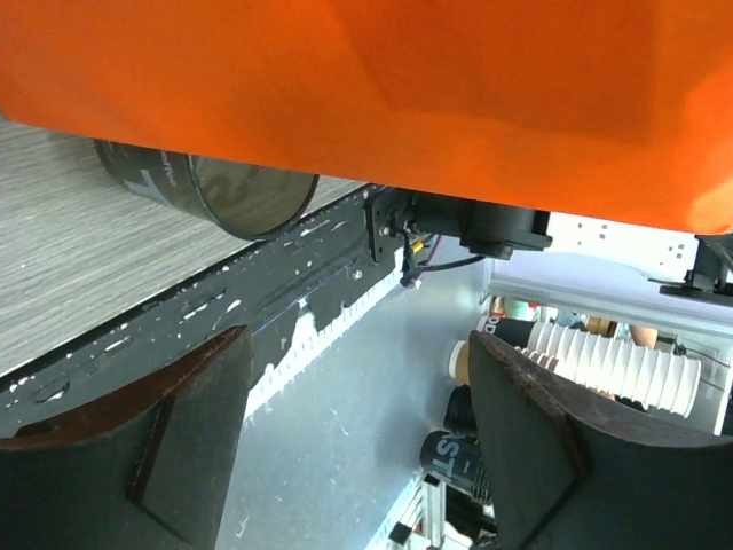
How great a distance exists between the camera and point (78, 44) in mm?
141

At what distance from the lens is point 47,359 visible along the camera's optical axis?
253 millimetres

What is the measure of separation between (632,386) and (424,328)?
339mm

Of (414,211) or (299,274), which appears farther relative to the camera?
(414,211)

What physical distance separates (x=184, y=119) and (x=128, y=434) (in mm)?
109

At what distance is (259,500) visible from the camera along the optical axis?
1.398ft

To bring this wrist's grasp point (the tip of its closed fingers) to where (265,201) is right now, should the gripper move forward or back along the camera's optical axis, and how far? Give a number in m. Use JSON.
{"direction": "forward", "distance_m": 0.097}

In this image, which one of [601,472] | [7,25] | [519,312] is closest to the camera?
[601,472]

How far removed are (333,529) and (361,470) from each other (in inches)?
2.81

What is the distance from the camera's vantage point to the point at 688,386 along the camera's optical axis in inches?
28.10

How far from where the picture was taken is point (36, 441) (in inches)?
2.37

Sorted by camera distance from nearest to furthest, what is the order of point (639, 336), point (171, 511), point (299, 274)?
point (171, 511)
point (299, 274)
point (639, 336)

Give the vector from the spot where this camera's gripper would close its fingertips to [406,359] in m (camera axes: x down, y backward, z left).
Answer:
(0.090, -0.490, -0.053)

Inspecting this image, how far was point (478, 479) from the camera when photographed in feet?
2.247

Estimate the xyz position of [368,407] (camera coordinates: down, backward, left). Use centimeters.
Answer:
(15.3, -57.3, -0.2)

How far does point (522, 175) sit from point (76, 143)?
0.745 feet

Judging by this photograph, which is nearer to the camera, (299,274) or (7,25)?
(7,25)

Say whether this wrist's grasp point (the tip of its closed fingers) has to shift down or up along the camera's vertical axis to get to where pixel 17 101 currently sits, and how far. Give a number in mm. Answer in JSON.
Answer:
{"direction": "up", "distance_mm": 88}

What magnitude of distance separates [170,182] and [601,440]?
196 millimetres

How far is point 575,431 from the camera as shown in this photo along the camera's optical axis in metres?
0.074

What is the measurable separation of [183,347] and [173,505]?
253mm

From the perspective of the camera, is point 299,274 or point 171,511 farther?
point 299,274

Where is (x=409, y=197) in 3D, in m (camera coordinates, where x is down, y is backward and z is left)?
(-0.085, -0.544, -0.047)

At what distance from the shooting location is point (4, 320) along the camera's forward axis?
232 millimetres

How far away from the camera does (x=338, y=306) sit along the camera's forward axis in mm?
476

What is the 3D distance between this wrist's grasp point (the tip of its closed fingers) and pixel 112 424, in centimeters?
8.4

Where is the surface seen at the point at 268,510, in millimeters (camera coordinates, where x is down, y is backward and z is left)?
(212, -443, 88)
